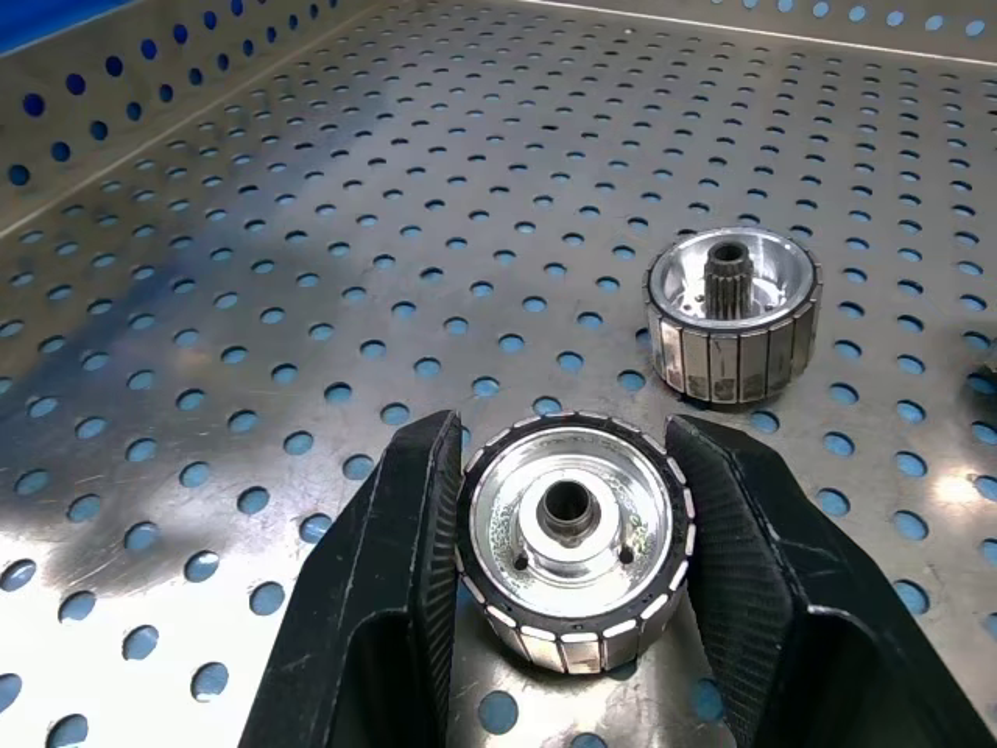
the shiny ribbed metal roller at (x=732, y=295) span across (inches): 1.3
